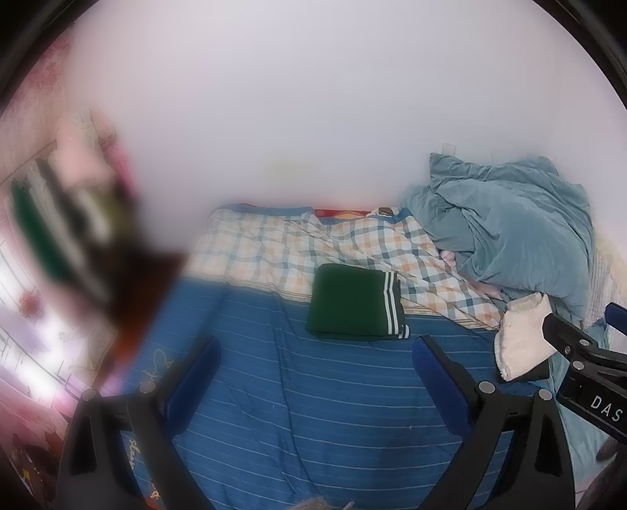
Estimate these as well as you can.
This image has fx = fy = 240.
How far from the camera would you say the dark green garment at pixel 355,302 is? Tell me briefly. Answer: Looks like 758 mm.
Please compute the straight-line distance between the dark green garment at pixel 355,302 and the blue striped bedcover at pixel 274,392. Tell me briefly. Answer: Close to 374 mm.
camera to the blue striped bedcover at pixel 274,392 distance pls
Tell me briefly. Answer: It's 612 mm away.
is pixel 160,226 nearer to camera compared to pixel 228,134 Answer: No.
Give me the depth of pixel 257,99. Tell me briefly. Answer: About 897 mm.
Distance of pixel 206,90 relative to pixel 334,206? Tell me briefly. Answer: I'd say 940 mm.
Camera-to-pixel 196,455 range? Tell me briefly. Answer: Maybe 449 mm.
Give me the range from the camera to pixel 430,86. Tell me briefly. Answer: I'd say 748 mm.
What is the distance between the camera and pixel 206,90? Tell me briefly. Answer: 854 mm or so.
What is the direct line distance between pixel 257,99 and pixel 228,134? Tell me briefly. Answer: Roughly 244 mm in a straight line.
